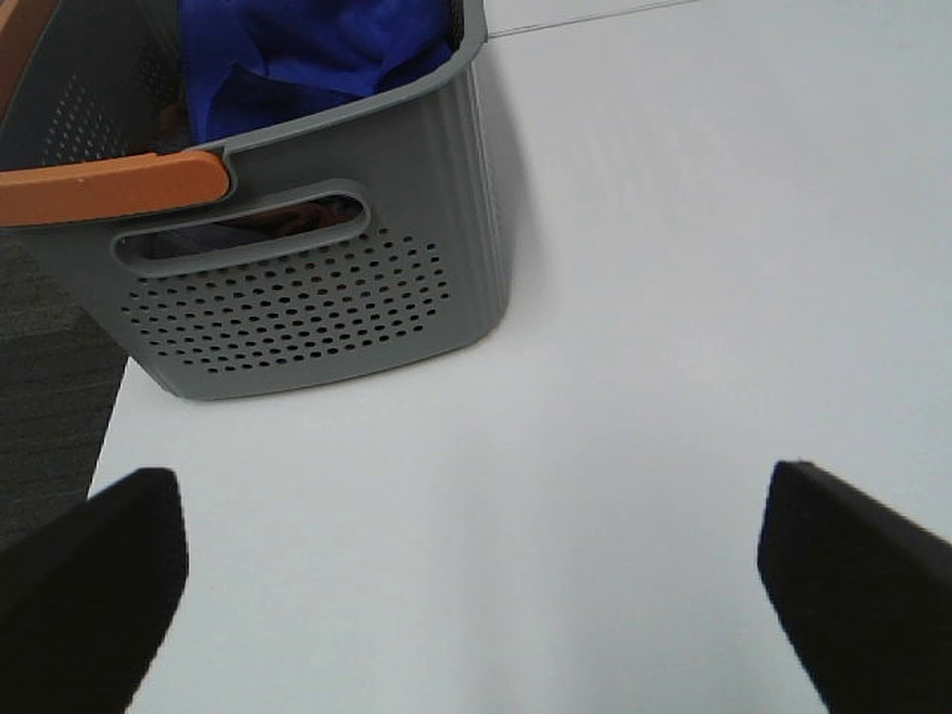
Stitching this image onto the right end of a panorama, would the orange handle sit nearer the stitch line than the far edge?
yes
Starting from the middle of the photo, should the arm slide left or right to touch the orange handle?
left
